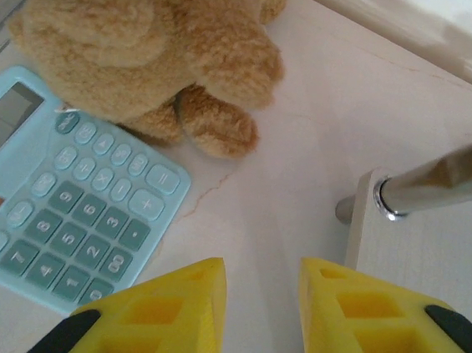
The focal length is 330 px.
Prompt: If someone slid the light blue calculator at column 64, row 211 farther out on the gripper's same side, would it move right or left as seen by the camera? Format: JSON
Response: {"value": "left"}

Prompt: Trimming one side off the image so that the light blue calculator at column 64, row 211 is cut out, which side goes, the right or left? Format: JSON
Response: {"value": "left"}

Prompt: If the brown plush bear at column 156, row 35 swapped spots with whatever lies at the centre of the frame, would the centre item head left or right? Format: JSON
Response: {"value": "left"}

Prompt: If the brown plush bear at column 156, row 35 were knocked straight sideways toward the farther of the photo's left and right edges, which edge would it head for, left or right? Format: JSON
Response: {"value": "right"}

